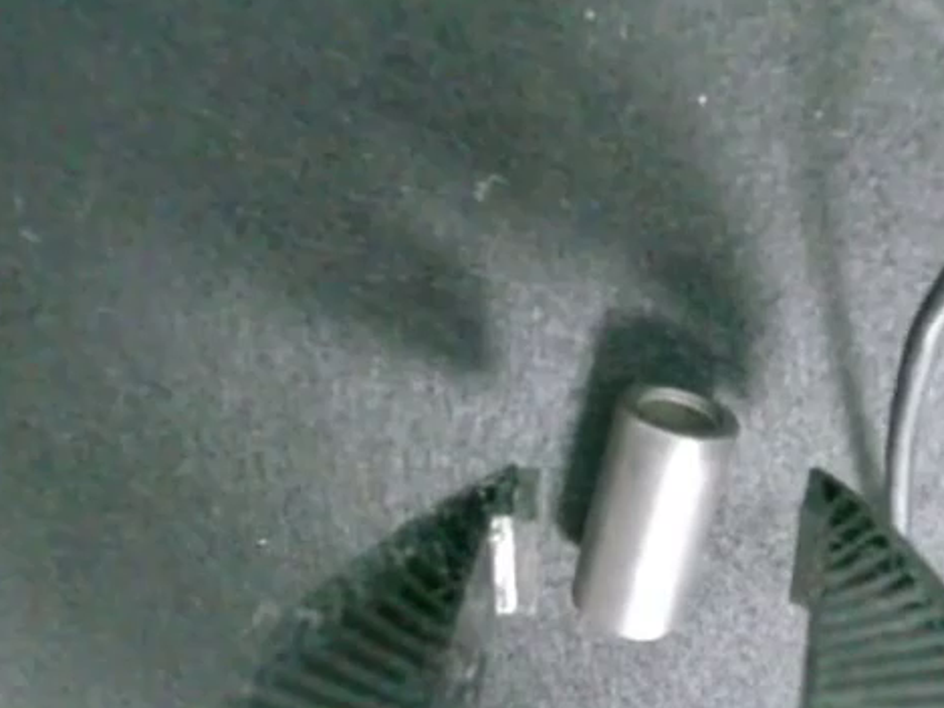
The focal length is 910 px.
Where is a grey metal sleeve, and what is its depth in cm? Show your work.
Position in the image: (654, 515)
Edges: (620, 635), (685, 391)
Span in the image = sqrt((685 - 620)^2 + (635 - 391)^2) = 253 px
True span: about 4.9 cm
Depth = focal length * true span / span in the image = 910 * 4.9 / 253 = 17.6 cm
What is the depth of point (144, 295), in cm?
18.4
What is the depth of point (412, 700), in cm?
9.0
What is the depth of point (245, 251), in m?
0.18
